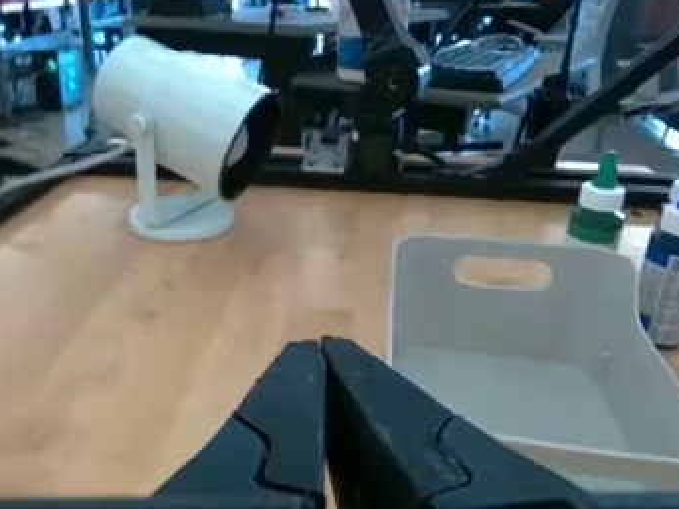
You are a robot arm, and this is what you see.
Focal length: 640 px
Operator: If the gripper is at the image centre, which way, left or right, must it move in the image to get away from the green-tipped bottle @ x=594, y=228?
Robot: Left
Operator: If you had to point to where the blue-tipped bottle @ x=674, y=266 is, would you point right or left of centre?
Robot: Right
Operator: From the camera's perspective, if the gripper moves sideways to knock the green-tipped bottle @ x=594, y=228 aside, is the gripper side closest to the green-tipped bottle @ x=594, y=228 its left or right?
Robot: Right
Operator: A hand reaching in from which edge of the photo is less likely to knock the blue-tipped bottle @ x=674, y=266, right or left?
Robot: Left
